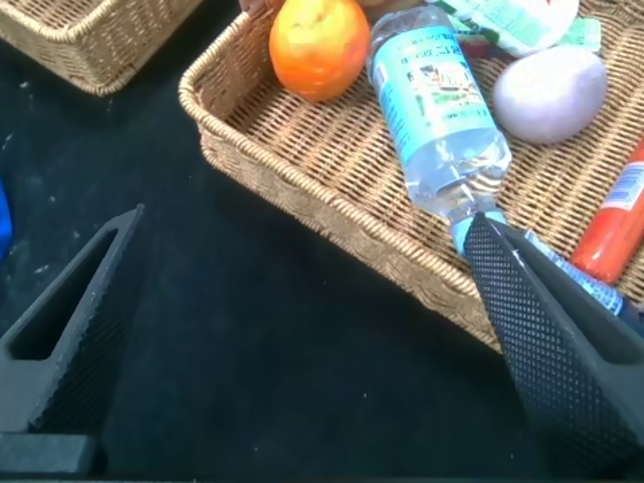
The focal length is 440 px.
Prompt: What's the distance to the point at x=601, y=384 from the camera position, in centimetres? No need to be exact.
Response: Maybe 8 centimetres.

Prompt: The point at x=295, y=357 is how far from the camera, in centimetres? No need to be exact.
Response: Roughly 29 centimetres.

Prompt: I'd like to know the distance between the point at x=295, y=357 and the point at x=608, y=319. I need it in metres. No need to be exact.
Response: Best guess: 0.22 metres.

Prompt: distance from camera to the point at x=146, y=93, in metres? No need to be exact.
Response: About 0.36 metres from the camera.

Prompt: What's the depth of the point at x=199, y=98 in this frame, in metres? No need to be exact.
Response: Close to 0.29 metres.

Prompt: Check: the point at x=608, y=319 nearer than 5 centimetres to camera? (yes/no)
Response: No.

